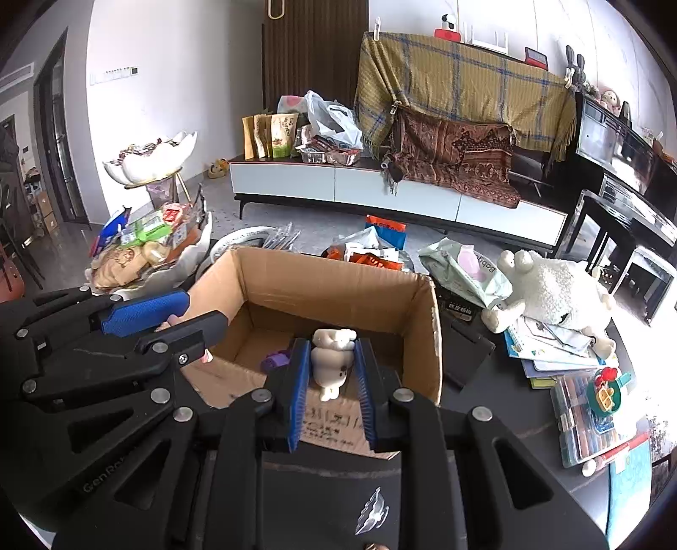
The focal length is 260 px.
depth check: the surface at x=138, y=191 vs the surface at x=345, y=60, which is farther
the surface at x=138, y=191
Who's farther from the camera here, the surface at x=155, y=343 or the surface at x=374, y=147?
the surface at x=374, y=147
The surface at x=374, y=147 to the surface at x=155, y=343, how far, in mm?
approx. 1453 millimeters
